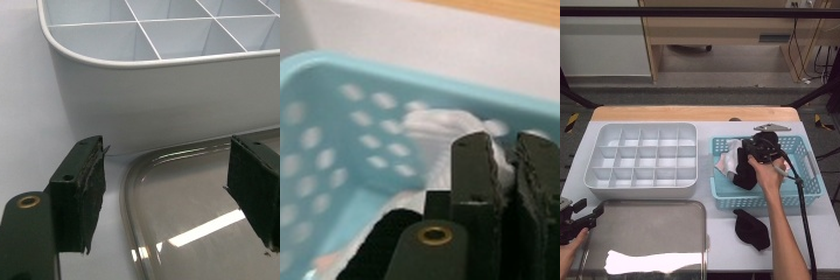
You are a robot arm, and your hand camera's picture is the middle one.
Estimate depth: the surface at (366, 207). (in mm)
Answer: Looks like 217 millimeters.
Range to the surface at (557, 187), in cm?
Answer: That's 8.1 centimeters.
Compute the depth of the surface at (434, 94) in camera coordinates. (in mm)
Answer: Approximately 151 millimeters.
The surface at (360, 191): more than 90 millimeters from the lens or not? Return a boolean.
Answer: True
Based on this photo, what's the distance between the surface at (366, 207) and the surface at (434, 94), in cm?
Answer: Approximately 8.9 centimeters.
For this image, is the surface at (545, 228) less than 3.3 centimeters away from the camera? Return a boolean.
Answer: False
